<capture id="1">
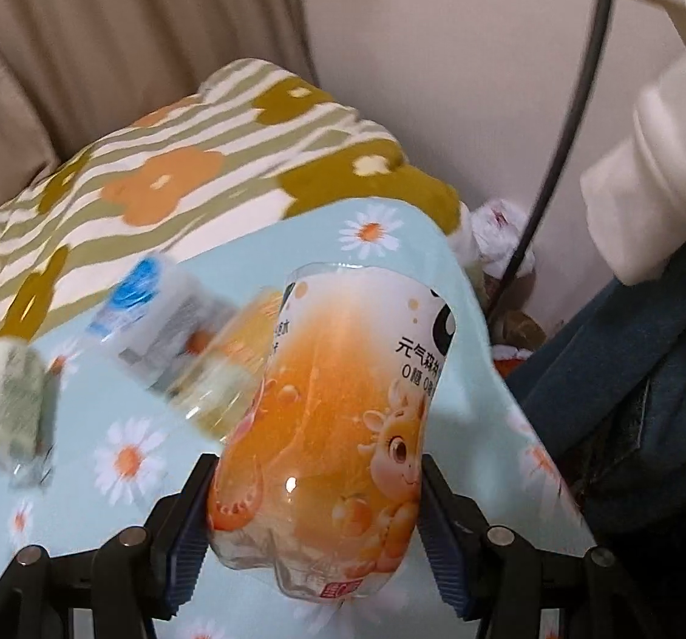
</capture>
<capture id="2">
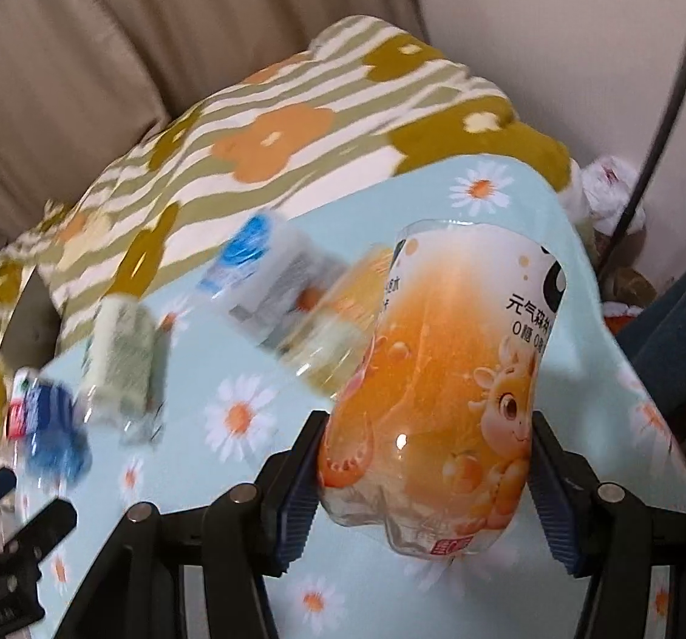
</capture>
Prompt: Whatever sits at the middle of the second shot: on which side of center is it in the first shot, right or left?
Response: left

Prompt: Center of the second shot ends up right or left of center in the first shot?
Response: left

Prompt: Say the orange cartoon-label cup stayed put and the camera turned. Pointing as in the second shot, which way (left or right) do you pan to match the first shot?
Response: right

